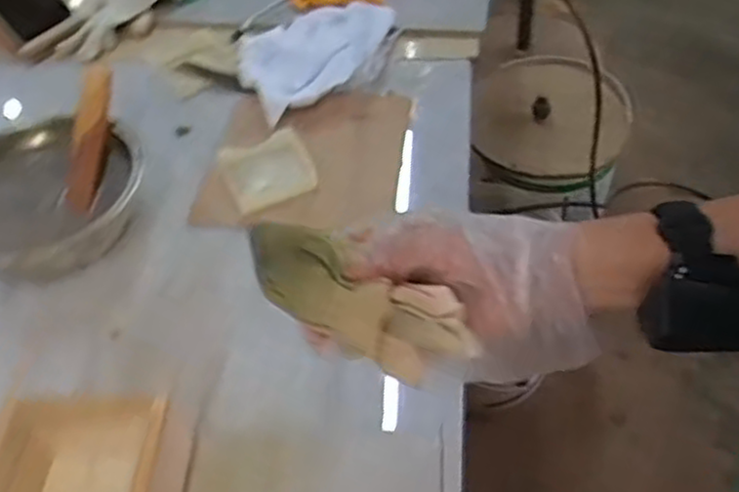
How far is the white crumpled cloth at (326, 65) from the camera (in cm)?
79.0
